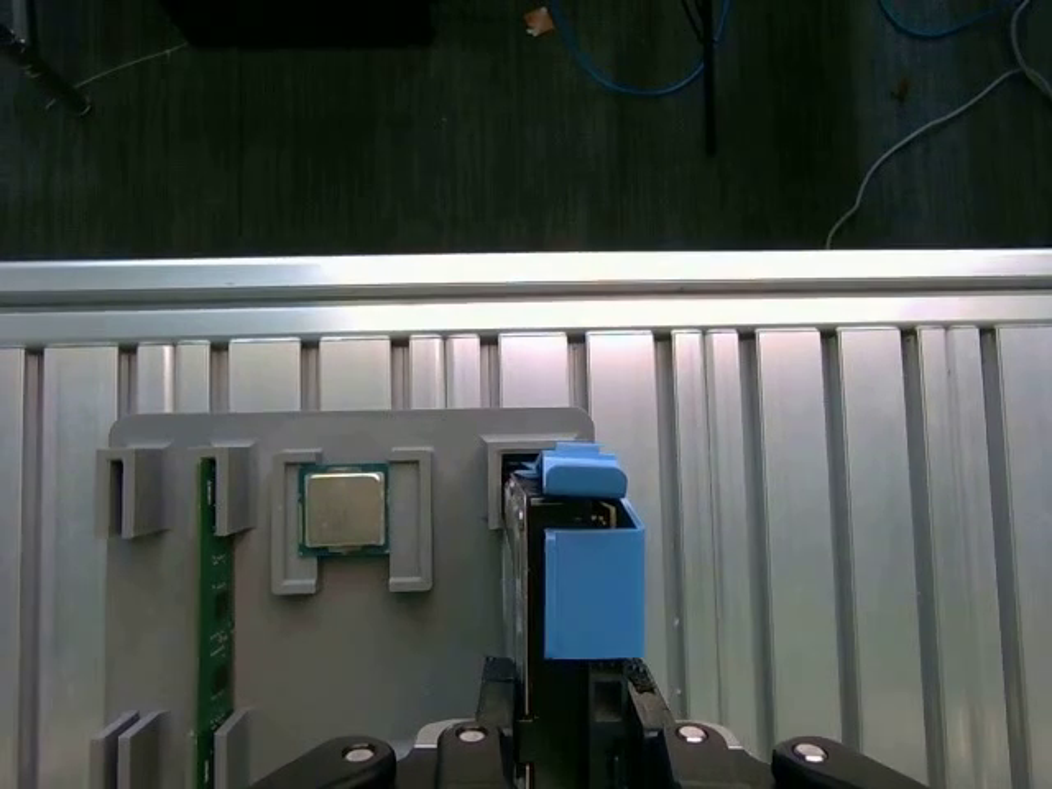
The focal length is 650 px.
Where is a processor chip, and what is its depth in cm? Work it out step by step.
Position in the image: (341, 500)
Edge pixels: (343, 467), (343, 553)
Span in the image = 553 − 467 = 86 px
Actual span ≈ 3.5 cm
Distance = focal length × actual span ÷ span in the image = 650 × 3.5 ÷ 86 = 26.5 cm
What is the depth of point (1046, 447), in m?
0.307
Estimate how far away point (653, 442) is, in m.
0.294
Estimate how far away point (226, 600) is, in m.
0.262
